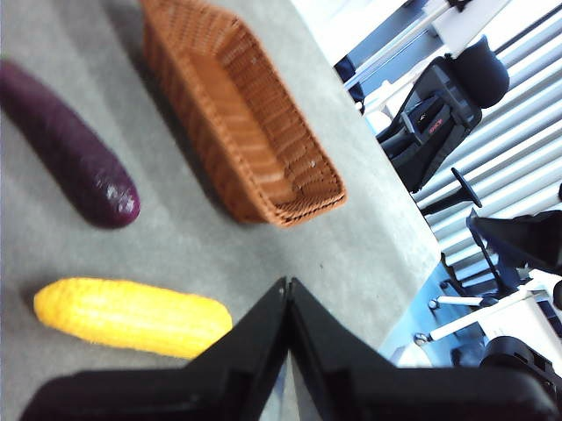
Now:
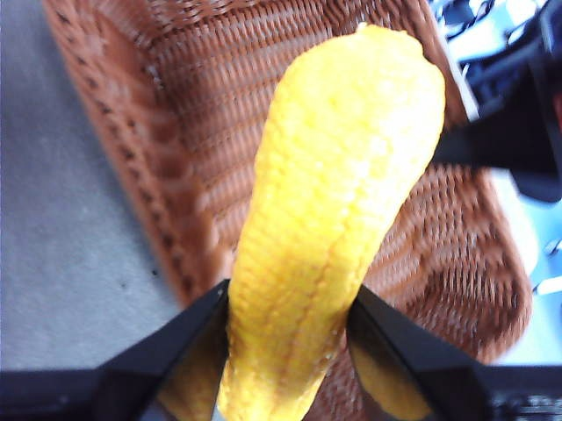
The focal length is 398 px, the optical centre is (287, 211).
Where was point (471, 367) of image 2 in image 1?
on the gripper
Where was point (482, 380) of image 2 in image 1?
on the gripper
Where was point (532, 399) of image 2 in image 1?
on the gripper
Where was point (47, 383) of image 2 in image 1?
on the gripper
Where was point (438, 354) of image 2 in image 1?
on the gripper
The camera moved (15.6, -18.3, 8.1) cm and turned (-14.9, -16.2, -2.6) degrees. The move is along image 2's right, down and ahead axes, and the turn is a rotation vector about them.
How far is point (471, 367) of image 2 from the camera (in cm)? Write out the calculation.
Same point in image 1: it moves with the camera, so can't triangulate
Depth ≈ 6.6 cm
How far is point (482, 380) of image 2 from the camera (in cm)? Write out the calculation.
Same point in image 1: it moves with the camera, so can't triangulate
Depth ≈ 6.2 cm
